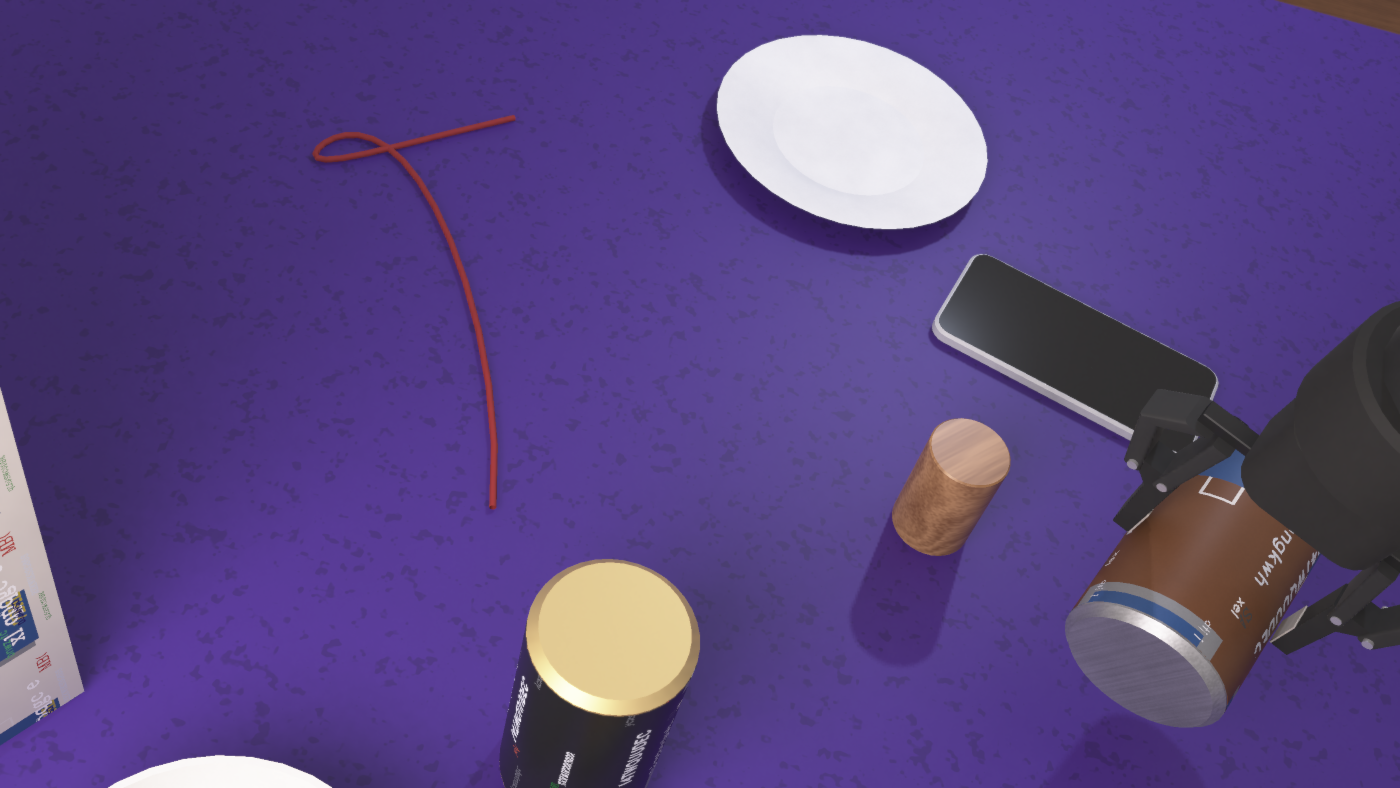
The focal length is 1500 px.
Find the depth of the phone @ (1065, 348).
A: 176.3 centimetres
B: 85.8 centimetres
B

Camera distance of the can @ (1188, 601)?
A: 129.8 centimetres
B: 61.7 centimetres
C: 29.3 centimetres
B

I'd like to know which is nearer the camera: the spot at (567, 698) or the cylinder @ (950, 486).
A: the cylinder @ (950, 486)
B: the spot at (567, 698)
B

